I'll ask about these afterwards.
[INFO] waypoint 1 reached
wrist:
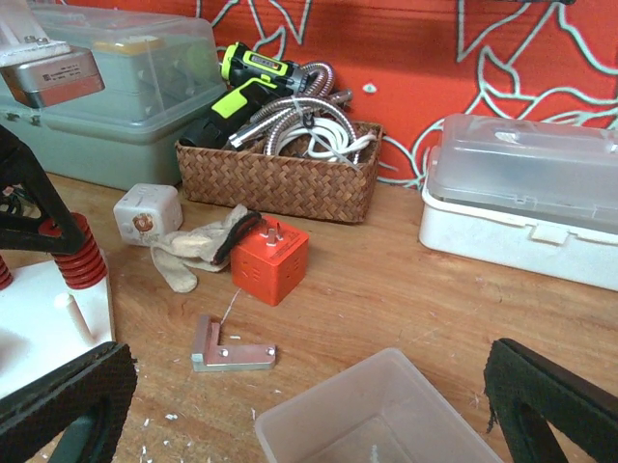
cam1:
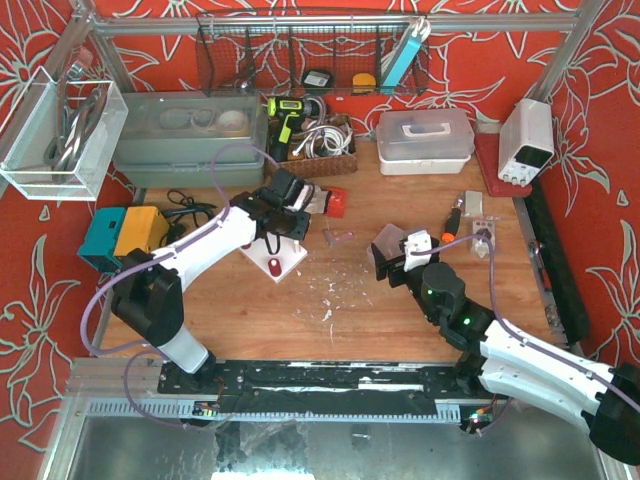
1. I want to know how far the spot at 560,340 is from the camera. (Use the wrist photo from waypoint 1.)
Roughly 355 mm.
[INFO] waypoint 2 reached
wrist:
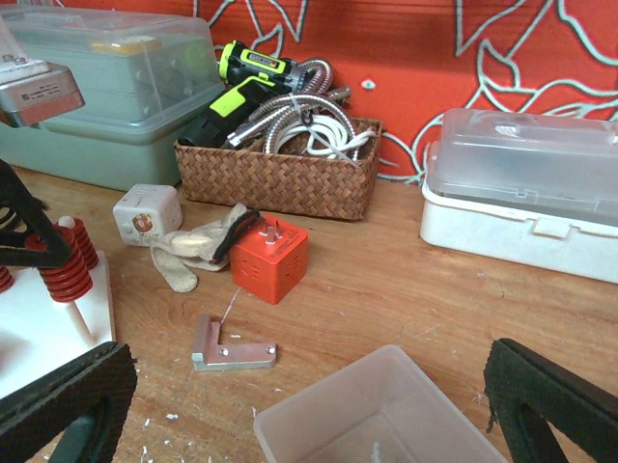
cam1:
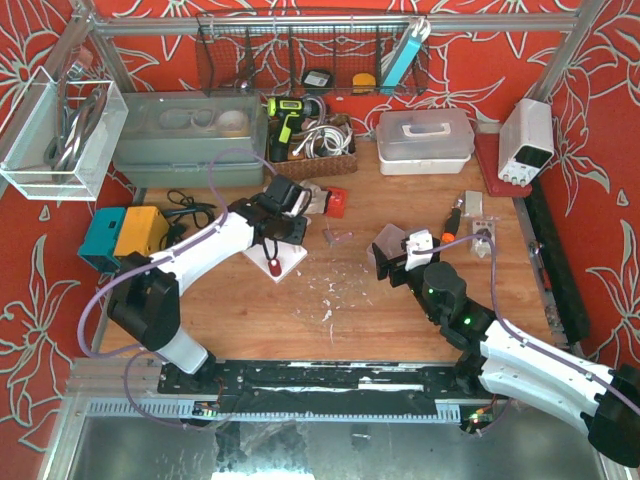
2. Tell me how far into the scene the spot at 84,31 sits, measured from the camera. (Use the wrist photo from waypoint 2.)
Approximately 456 mm.
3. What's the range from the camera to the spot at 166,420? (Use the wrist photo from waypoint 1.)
Maybe 283 mm.
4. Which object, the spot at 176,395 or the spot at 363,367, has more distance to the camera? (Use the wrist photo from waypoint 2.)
Probably the spot at 176,395.
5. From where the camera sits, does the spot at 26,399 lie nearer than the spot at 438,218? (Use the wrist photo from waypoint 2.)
Yes
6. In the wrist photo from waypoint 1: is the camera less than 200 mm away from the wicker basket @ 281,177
No
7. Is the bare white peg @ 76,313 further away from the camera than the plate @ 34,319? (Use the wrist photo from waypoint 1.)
No
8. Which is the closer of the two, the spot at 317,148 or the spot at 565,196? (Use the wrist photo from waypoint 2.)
The spot at 565,196 is closer.
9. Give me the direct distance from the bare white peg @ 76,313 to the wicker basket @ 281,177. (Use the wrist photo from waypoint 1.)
Looks like 268 mm.
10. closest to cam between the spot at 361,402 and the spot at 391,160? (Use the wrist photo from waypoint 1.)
It's the spot at 361,402.
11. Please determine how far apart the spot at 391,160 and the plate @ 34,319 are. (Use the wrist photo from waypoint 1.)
It comes to 519 mm.
